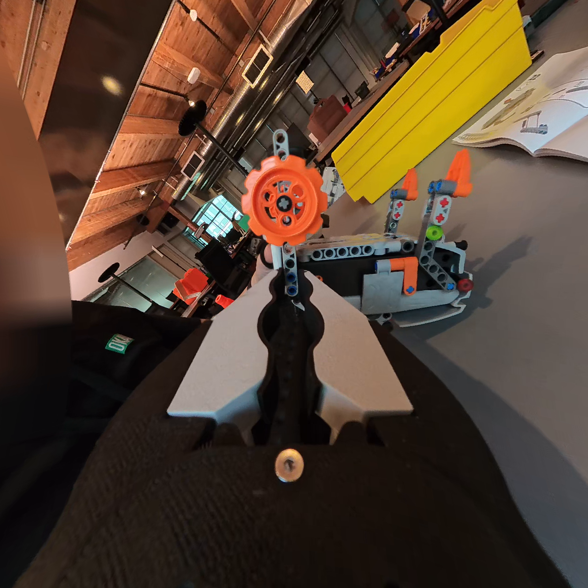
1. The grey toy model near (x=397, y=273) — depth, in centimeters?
14.7cm
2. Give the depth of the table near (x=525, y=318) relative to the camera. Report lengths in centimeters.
13.9cm
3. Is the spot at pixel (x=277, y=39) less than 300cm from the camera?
no
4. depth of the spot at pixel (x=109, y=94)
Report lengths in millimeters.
2402mm
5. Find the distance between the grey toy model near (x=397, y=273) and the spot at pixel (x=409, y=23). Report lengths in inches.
290.5in
